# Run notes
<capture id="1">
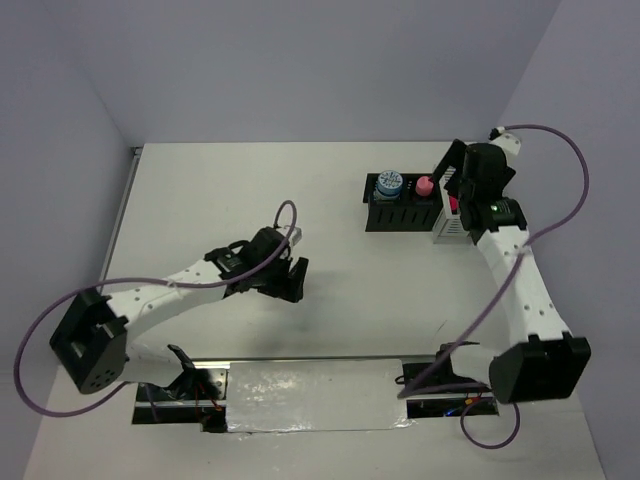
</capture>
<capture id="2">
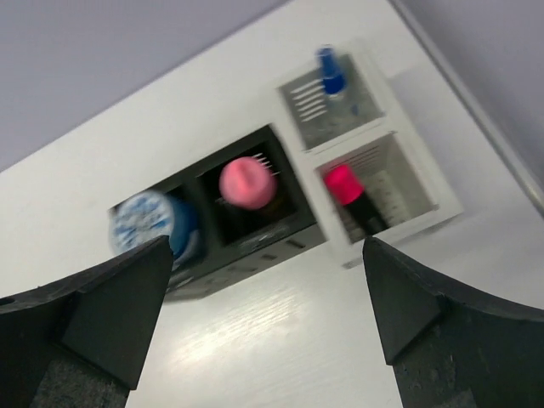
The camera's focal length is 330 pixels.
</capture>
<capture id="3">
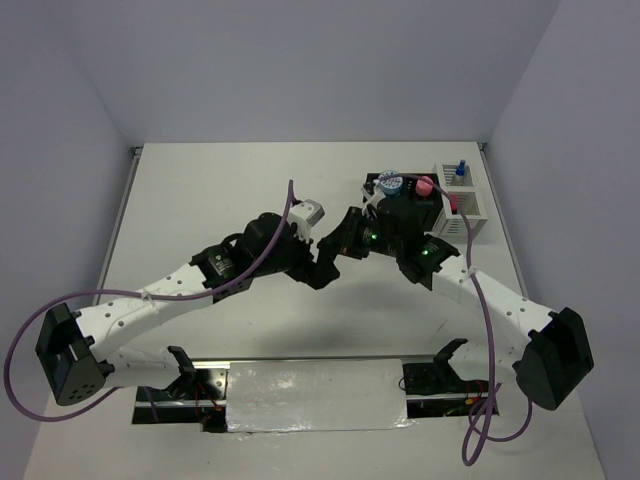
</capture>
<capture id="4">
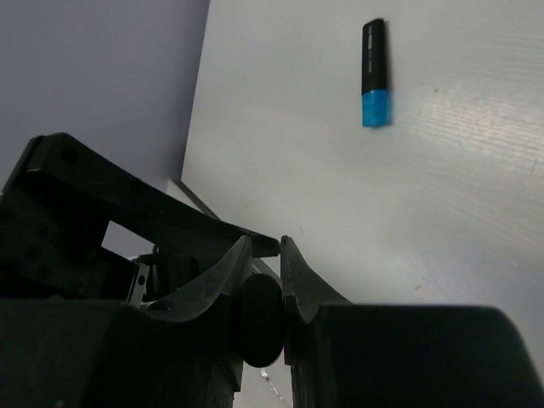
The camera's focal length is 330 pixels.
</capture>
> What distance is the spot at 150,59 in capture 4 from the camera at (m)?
0.647 meters
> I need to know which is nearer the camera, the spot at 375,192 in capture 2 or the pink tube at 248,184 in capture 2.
the pink tube at 248,184 in capture 2
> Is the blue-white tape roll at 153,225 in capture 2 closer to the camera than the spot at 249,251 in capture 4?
nope
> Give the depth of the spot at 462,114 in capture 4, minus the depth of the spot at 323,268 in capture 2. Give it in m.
-0.127 meters
